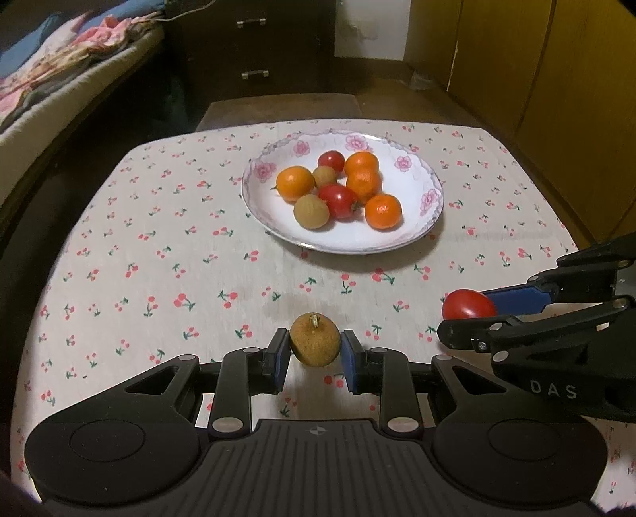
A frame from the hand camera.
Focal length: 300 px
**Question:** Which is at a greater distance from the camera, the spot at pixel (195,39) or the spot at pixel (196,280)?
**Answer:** spot at pixel (195,39)

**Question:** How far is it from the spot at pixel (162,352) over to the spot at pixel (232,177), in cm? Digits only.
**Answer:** 21.1

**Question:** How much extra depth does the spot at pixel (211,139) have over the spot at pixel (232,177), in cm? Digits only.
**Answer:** 5.3

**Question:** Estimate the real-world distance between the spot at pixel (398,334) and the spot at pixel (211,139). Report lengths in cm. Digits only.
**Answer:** 35.3

